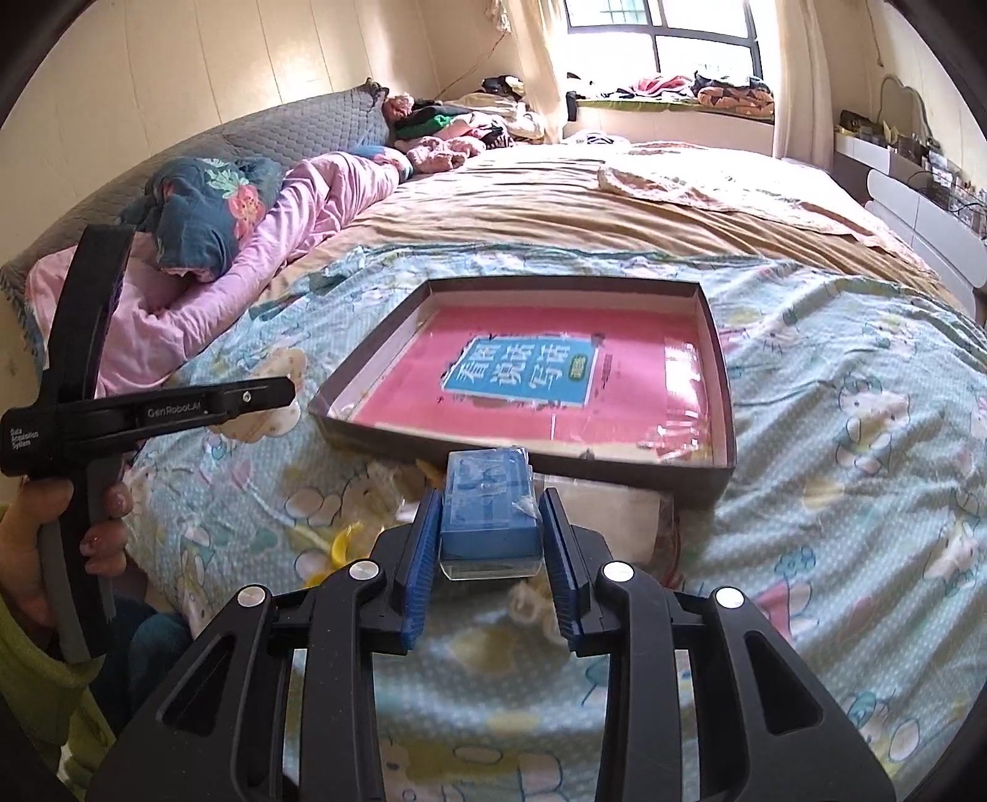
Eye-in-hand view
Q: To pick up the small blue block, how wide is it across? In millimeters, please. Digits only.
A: 29
